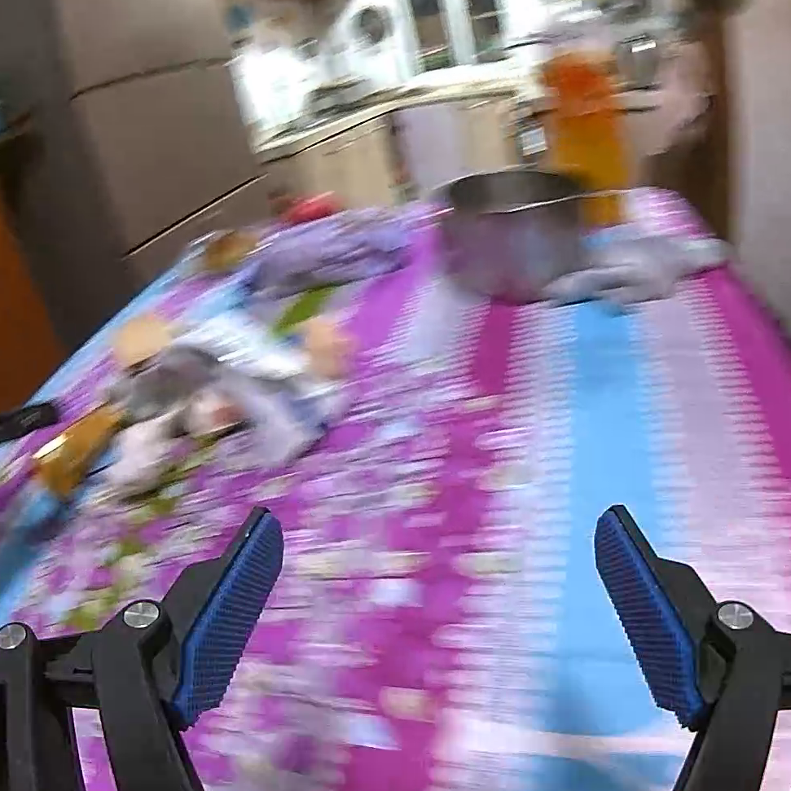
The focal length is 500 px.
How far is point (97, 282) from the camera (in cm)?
87.0
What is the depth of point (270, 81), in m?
2.31
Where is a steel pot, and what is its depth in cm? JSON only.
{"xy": [511, 227], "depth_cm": 38.1}
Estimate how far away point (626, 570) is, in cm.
9.5
